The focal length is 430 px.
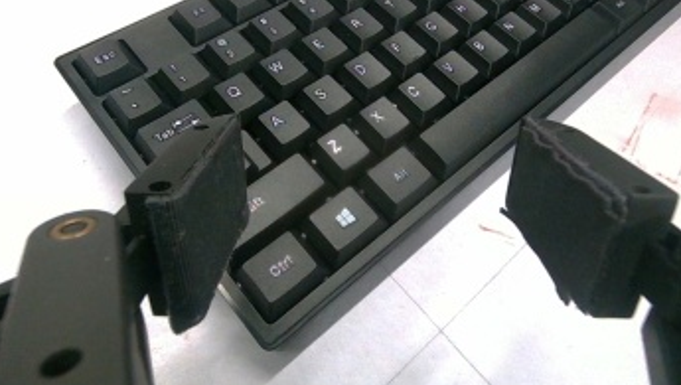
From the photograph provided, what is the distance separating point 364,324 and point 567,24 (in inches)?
5.89

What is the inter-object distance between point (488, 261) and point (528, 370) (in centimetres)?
3.5

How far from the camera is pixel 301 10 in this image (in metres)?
0.17

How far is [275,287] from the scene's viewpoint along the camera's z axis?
0.391ft

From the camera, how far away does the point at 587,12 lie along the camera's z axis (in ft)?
0.59

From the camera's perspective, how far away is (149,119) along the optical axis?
14.2 centimetres

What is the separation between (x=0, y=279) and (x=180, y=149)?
8.7cm

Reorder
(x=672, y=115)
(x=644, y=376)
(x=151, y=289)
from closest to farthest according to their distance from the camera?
(x=151, y=289), (x=644, y=376), (x=672, y=115)

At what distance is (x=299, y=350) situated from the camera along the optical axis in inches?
5.02

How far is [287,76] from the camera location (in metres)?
0.15

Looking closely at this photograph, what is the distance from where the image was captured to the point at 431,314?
13.5 centimetres

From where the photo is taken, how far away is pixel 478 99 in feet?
0.51

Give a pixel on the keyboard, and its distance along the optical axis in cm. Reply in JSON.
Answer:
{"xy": [376, 97], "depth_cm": 15.4}

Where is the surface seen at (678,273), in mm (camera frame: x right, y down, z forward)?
(54, 13, 67)

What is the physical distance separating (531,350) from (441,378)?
3.1 centimetres

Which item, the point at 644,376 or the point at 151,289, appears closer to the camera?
the point at 151,289

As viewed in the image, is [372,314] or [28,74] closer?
[372,314]

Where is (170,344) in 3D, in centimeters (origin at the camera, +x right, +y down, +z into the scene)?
(-4.9, 4.4, 12.6)
